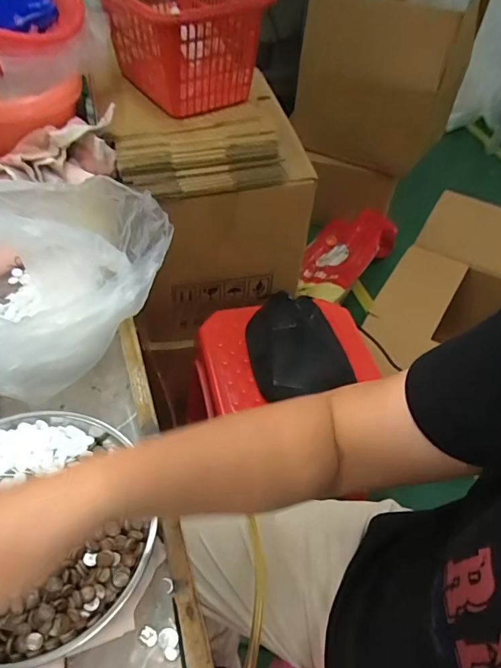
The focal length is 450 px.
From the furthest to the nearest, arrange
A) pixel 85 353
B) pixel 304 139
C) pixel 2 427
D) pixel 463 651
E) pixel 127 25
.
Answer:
pixel 304 139, pixel 127 25, pixel 85 353, pixel 2 427, pixel 463 651

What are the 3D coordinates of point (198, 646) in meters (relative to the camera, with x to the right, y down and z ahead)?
(-0.040, 0.243, 0.310)

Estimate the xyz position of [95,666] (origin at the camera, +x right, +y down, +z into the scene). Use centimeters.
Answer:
(-12.5, 26.8, 31.1)

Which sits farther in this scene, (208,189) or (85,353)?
(208,189)

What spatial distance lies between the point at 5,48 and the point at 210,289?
0.452 meters

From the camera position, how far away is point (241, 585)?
1.497ft

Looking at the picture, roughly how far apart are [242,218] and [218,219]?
4.0 cm

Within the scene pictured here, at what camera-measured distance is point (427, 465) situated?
303 millimetres

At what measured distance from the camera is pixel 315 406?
347 mm

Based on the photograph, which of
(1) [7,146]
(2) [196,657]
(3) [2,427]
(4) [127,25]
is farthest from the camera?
(4) [127,25]

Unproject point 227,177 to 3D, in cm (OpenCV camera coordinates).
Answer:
(-4.1, -22.8, 76.7)

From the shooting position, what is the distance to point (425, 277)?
1337mm

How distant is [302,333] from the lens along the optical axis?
0.759 meters

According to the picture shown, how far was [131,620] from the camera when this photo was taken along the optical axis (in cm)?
33.3

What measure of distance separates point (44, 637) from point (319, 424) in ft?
0.875

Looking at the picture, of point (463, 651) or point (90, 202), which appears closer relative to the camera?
point (463, 651)

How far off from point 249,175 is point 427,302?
2.372 feet

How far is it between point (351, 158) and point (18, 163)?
1.220 metres

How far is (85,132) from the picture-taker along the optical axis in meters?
0.681

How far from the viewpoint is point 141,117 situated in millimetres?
803

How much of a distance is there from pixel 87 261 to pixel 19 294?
0.119m

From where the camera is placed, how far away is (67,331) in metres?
0.449

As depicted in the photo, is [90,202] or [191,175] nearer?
[90,202]
